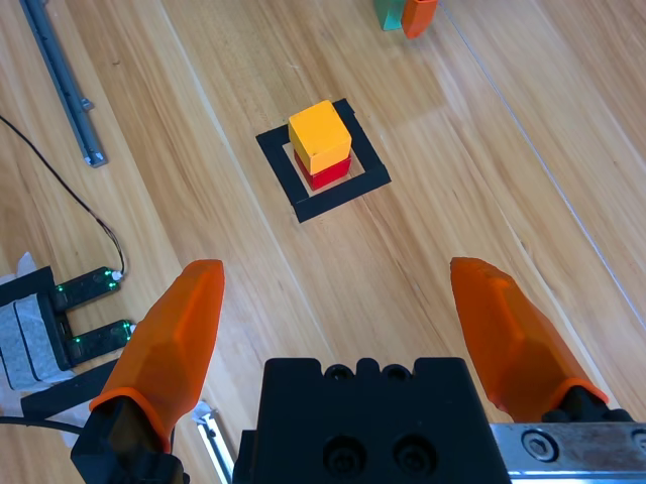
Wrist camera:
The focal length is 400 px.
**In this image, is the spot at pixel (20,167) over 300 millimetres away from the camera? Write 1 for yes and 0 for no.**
1

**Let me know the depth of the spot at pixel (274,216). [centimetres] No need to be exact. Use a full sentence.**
Looking through the camera, the spot at pixel (274,216) is about 39 centimetres away.

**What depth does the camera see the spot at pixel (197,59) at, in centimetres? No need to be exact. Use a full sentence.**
The camera is separated from the spot at pixel (197,59) by 41 centimetres.

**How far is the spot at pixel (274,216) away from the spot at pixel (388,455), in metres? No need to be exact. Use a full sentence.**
The distance separating the spot at pixel (274,216) and the spot at pixel (388,455) is roughly 0.33 metres.

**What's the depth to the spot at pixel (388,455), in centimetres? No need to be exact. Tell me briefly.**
The depth of the spot at pixel (388,455) is 6 centimetres.

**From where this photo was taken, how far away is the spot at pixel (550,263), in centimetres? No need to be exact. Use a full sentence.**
Along the camera's viewing axis, the spot at pixel (550,263) is 39 centimetres out.

